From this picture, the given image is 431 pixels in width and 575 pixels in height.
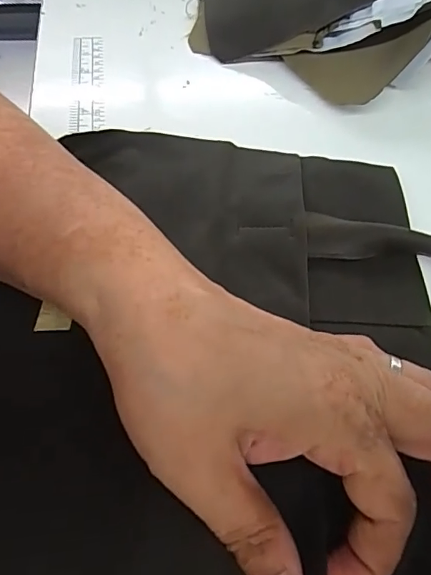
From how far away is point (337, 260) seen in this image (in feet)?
0.870

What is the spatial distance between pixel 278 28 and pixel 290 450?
1.061 feet

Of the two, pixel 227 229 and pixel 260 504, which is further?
pixel 227 229

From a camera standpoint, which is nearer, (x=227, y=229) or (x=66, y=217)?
(x=66, y=217)

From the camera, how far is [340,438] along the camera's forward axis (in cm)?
16.2

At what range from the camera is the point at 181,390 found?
0.166 metres

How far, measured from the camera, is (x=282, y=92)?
0.363 m

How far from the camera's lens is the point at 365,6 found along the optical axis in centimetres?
34.0

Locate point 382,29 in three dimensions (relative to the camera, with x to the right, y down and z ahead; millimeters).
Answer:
(121, -186, 331)

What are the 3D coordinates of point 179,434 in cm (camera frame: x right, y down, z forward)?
(-1.1, 4.5, 16.7)

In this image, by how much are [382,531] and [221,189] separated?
0.183 metres

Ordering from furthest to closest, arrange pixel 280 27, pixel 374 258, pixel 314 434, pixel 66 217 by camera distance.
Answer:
pixel 280 27 → pixel 374 258 → pixel 66 217 → pixel 314 434

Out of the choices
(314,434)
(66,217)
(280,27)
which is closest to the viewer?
(314,434)

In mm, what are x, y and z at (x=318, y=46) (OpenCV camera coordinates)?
(80, -187, 358)

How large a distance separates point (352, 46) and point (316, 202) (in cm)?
15.2

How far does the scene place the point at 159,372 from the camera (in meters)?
0.165

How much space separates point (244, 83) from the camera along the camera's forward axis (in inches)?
14.70

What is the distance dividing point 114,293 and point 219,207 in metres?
0.118

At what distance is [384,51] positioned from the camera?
0.342 metres

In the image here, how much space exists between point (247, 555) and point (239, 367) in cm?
6.1

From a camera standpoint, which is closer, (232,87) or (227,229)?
(227,229)

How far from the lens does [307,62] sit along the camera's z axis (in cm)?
36.3

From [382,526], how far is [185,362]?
0.083 meters
